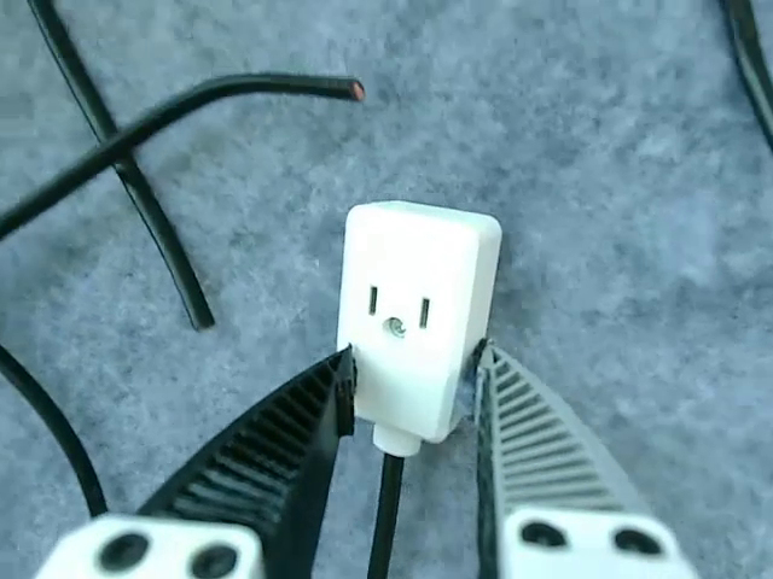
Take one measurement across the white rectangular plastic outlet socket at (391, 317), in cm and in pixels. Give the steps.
Real size ≈ 3.5 cm
Edge pixels: (340, 310), (484, 332)
Size in pixels = √((484 - 340)² + (332 - 310)²) = 146 px
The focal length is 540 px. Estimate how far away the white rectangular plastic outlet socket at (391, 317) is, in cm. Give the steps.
Distance from the camera = focal length × real size / size in pixels = 540 × 3.5 / 146 = 12.9 cm
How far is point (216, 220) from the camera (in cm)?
14.7
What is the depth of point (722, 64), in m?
0.116
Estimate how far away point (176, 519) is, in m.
0.080
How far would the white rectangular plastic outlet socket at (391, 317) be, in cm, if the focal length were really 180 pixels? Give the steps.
Distance from the camera = focal length × real size / size in pixels = 180 × 3.5 / 146 = 4.3 cm
